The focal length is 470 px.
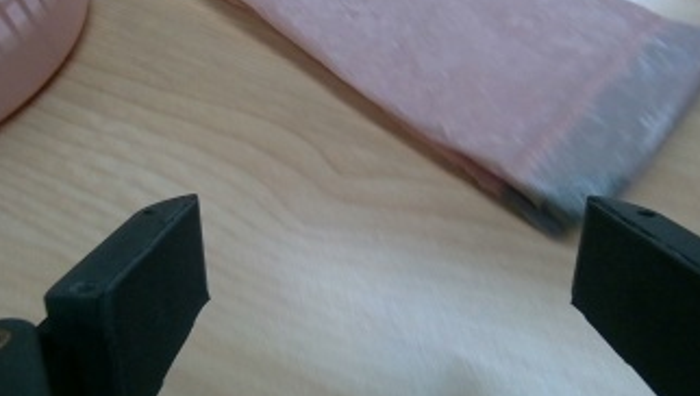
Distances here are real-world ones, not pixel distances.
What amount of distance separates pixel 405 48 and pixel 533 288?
0.374ft

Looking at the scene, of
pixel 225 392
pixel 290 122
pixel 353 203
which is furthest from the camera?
pixel 290 122

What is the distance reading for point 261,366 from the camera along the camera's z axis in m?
0.148

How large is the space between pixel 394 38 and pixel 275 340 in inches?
5.48

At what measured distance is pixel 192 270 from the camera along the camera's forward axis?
0.092m

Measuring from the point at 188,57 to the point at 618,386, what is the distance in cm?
21.2

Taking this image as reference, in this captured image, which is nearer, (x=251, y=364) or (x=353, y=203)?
(x=251, y=364)

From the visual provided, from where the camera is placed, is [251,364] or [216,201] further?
[216,201]

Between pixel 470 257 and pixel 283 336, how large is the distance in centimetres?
6.9

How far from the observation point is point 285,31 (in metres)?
0.219

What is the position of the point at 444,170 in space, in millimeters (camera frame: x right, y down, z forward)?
(37, -11, 184)

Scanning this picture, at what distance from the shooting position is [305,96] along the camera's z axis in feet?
0.669

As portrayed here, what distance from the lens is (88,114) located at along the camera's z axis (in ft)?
0.663

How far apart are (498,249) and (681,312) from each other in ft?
0.313

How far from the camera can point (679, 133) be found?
0.623 ft

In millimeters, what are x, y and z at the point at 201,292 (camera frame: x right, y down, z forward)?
(-30, 19, 96)

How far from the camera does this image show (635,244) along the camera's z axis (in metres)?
0.080

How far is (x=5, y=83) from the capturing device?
0.619ft

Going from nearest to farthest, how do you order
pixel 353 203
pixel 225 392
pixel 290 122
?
1. pixel 225 392
2. pixel 353 203
3. pixel 290 122

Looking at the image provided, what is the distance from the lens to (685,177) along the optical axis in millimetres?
180

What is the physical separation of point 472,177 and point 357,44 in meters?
0.080

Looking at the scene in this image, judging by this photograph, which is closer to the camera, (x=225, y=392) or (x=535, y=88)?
(x=225, y=392)

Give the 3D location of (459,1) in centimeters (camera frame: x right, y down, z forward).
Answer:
(5.3, -9.5, 22.6)
